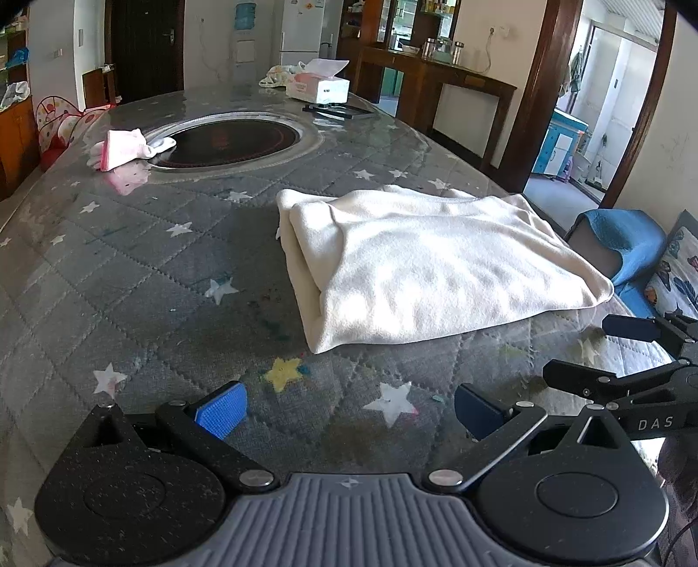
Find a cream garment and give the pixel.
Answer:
(436, 266)

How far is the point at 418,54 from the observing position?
66.02 inches

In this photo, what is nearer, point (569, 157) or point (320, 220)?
point (320, 220)

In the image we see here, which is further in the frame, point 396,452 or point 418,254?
point 418,254

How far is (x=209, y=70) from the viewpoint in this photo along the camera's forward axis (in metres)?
2.976

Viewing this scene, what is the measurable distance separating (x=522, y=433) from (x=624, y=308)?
302 millimetres

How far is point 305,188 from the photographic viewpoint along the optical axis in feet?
1.002

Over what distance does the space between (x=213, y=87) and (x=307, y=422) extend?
0.952 meters

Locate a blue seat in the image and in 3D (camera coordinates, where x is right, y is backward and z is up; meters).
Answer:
(619, 244), at (0.794, -0.702, 0.183)

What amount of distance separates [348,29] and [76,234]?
14.713 ft

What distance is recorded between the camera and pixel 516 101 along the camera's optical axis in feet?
5.236

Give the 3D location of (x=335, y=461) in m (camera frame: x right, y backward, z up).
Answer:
(-0.007, -0.138, -0.072)

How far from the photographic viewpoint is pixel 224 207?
0.267 metres

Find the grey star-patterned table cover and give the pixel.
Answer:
(130, 271)

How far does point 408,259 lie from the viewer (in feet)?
0.646

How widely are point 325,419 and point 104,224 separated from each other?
0.276 metres

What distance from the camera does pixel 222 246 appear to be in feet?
0.751

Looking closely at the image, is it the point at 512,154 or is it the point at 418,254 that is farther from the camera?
the point at 512,154

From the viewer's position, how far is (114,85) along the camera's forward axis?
237.2 cm

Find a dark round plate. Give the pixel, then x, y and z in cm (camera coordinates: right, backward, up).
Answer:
[227,137], at (-18.5, -41.1, 25.1)

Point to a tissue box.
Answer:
(318, 85)

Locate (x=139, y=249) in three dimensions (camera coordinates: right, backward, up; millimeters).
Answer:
(-170, -217, 45)
